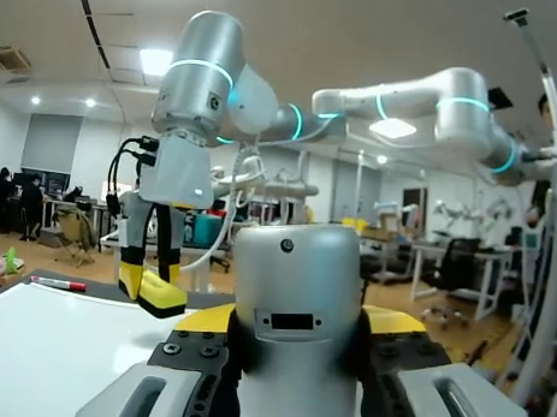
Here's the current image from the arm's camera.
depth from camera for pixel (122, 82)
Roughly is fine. Around 3.0 meters
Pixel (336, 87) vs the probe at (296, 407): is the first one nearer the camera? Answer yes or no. No
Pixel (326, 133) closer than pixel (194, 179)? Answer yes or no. No
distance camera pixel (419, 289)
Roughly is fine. Around 3.2 meters
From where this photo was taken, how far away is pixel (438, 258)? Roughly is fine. Around 3.0 meters
